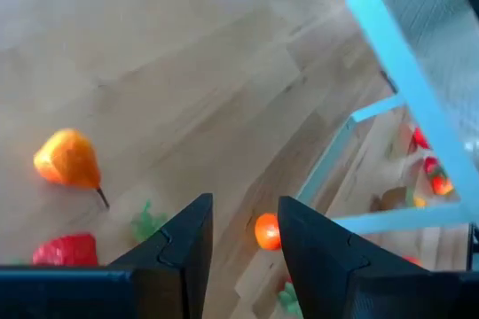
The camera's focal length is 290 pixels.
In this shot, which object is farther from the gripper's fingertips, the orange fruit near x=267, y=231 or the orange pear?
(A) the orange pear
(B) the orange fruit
(B) the orange fruit
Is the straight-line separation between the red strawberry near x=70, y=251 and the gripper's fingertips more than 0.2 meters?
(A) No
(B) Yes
(A) No
